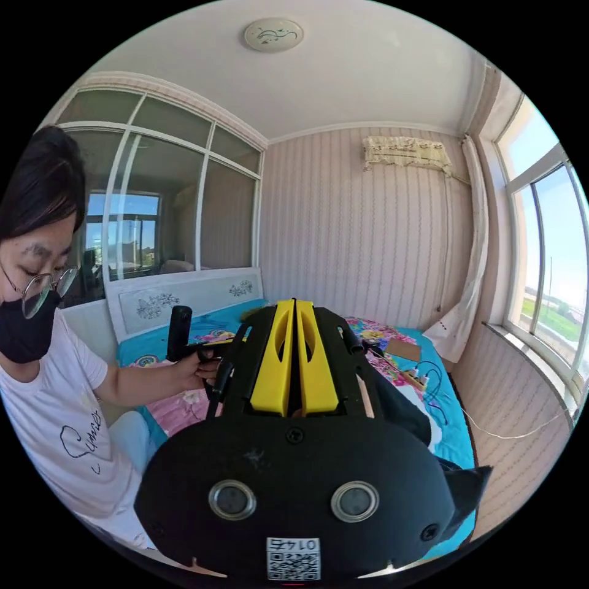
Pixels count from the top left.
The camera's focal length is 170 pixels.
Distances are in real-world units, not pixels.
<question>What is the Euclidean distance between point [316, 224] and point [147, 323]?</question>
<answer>212 centimeters</answer>
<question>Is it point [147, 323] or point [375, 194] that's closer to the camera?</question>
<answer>point [147, 323]</answer>
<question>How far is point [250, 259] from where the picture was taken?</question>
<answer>248 centimeters</answer>
